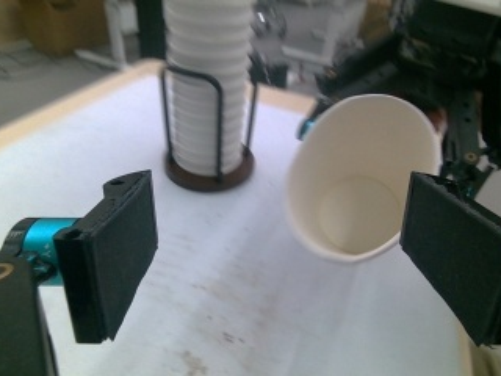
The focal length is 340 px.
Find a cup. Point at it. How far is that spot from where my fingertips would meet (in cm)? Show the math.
Where the fingertips would meet: pixel (278, 209), depth ~ 11.4 cm
Cup: pixel (371, 141), depth ~ 18.3 cm
Forward = object depth - fingertip depth = 18.3 - 11.4 = 6.9 cm
Right of the fingertips ~ 5.6 cm
Down from the fingertips ~ -3.2 cm
Distance = sqrt(forward**2 + right**2 + down**2) = sqrt(6.9**2 + 5.6**2 + (-3.2)**2) = 9.4 cm
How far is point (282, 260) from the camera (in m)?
0.310
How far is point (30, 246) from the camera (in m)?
0.073
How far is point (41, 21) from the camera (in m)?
2.151
